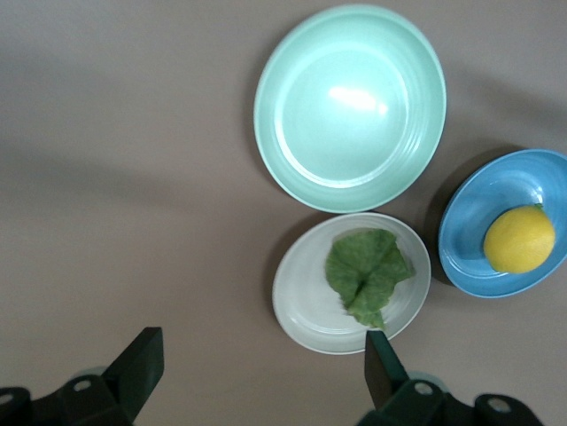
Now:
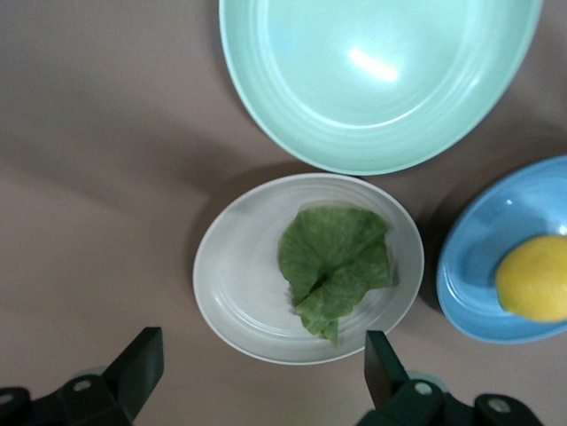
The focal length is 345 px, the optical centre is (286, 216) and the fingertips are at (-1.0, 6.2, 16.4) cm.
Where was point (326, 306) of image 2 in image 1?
[369, 303]
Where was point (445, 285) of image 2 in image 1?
[449, 265]
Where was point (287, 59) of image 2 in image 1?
[299, 151]
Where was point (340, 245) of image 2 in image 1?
[367, 257]
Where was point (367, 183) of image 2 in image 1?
[373, 213]
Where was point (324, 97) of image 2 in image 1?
[329, 167]
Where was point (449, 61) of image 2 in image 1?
[403, 123]
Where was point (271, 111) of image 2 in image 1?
[299, 186]
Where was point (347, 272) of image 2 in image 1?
[377, 275]
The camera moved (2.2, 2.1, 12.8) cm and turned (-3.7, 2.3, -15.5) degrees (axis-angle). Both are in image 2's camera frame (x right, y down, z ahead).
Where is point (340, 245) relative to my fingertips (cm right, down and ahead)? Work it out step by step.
In image 1: (367, 257)
Lens distortion: small
Corrected for the turn = (367, 257) rotated by (3.7, -2.3, 15.5) degrees = (341, 253)
Shift in y = 253 - 245 = 8 px, too small to triangulate
Estimated depth: about 29.0 cm
Right of the camera = (x - centre x) * depth / focal length = (340 - 286) * 29.0 / 345 = 4.5 cm
Down from the camera = (y - centre y) * depth / focal length = (245 - 216) * 29.0 / 345 = 2.4 cm
From the fingertips = (right, down, depth) - fingertips = (4.5, 2.4, 29.0) - (-1.0, 6.2, 16.4) = (5.5, -3.8, 12.6) cm
Would the fingertips close on that exact spot? no
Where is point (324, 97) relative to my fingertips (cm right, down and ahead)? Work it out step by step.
In image 1: (329, 167)
Lens distortion: small
Corrected for the turn = (329, 167) rotated by (3.7, -2.3, 15.5) degrees = (330, 156)
Shift in y = 156 - 97 = 59 px
Pixels from centre = 156 - 216 = -60 px
Depth = (focal length * move down - pixels from centre * move ahead) / shift = (345 * 2.1 - (-60) * 12.8) / 59 = (724.5 - (-768)) / 59 = 1492.5 / 59 = 25.3 cm
Right of the camera = (x - centre x) * depth / focal length = (324 - 286) * 25.3 / 345 = 2.8 cm
Down from the camera = (y - centre y) * depth / focal length = (97 - 216) * 25.3 / 345 = -8.7 cm
From the fingertips = (right, down, depth) - fingertips = (2.8, -8.7, 25.3) - (-1.0, 6.2, 16.4) = (3.8, -14.9, 8.9) cm
Would the fingertips close on that exact spot? no
